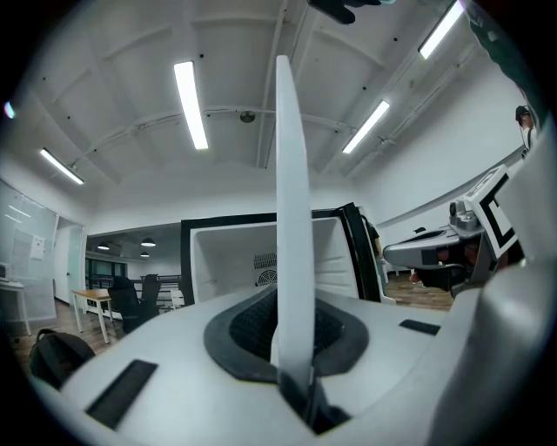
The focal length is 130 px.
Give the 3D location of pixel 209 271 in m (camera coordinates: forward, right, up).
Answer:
(0.300, -0.177, -0.126)

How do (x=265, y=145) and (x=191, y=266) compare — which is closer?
(x=191, y=266)

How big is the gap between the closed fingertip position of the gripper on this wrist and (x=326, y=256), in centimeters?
32.5

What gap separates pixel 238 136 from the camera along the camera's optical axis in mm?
2312

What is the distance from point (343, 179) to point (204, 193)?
3798mm

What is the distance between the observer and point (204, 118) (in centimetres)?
178.9

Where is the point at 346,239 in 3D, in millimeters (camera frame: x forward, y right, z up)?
(334, 186, -50)

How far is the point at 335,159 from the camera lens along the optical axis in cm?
293.0

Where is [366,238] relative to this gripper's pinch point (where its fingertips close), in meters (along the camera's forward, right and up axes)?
(0.190, 0.218, 0.011)

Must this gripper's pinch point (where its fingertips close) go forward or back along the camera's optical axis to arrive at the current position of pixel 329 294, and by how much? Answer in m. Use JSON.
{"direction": "back", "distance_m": 0.027}

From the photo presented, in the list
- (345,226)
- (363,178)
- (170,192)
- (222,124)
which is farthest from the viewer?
(363,178)

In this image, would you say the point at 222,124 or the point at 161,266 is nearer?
the point at 222,124

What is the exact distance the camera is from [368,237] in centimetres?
30.5

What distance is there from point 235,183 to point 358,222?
113.65 inches

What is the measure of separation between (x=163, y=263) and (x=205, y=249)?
4.363 m

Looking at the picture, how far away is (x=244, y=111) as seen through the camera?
4.333 feet

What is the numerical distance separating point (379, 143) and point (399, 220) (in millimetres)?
2025

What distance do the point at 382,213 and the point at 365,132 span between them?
92.37 inches

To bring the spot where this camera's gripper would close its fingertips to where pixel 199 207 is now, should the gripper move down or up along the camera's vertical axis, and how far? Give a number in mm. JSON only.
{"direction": "up", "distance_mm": 348}

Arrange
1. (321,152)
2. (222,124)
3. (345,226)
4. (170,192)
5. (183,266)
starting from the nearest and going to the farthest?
(183,266), (345,226), (222,124), (170,192), (321,152)

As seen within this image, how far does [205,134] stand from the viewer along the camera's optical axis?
1404 mm

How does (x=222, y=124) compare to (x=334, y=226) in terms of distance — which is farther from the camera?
(x=222, y=124)

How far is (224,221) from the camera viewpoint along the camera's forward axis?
0.872ft

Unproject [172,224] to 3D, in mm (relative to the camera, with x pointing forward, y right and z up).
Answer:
(2289, -2198, -50)

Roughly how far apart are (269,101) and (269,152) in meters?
1.053

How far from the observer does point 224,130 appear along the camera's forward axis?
2.117 meters

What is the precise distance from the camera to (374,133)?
2079 mm
